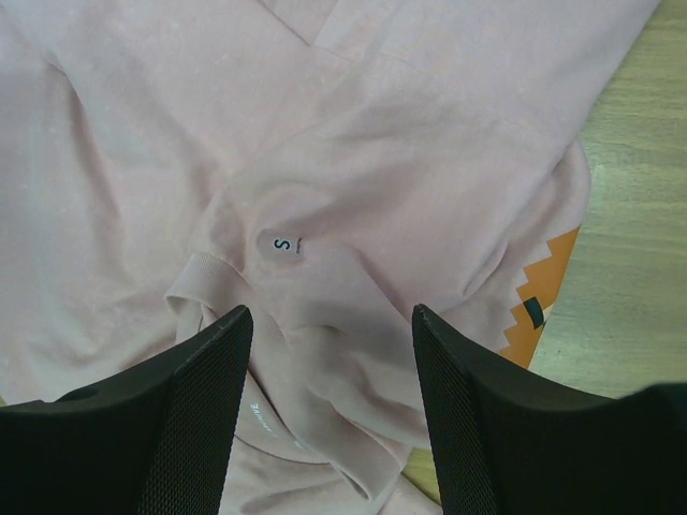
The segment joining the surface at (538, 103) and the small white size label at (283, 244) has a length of 133 millimetres.
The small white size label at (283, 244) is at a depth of 193 millimetres.
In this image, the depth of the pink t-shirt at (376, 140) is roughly 202 millimetres.
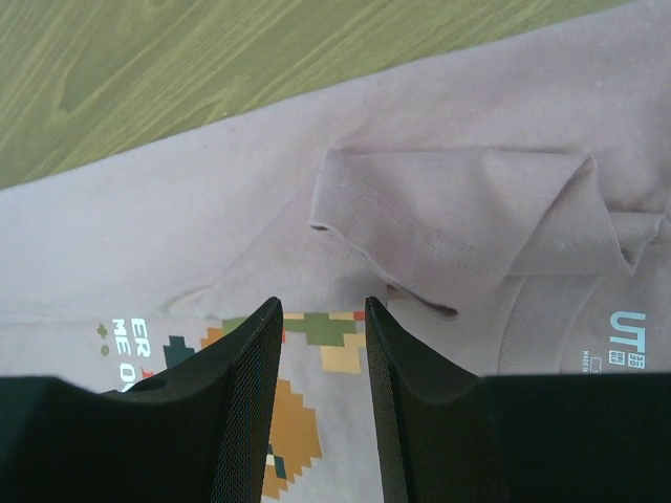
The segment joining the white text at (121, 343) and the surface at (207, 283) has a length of 100 millimetres.
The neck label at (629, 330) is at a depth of 148 millimetres.
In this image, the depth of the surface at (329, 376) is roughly 210 millimetres.
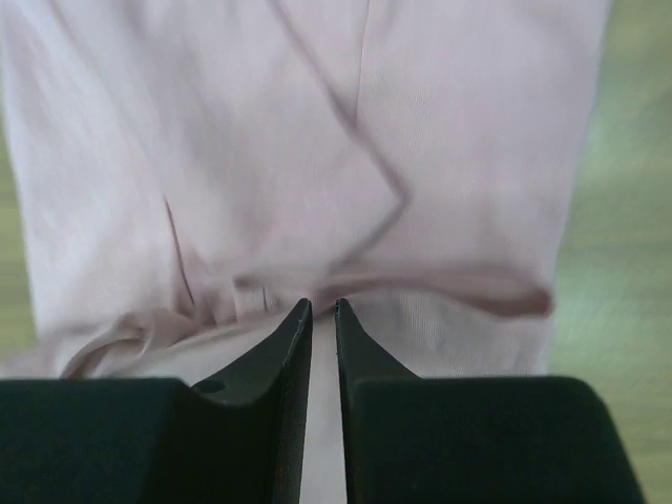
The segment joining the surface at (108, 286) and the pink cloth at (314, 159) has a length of 115 millimetres.
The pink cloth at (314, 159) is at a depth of 163 millimetres.
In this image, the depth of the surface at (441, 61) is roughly 146 millimetres.
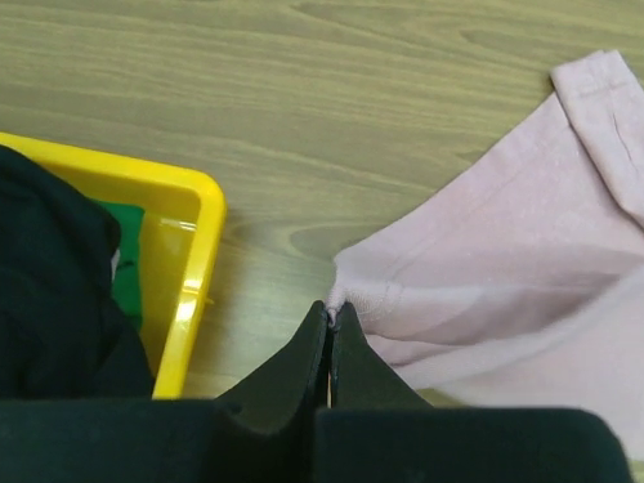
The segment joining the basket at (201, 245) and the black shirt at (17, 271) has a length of 80 millimetres.
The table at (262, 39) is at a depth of 354 millimetres.
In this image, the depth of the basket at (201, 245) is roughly 260 millimetres.
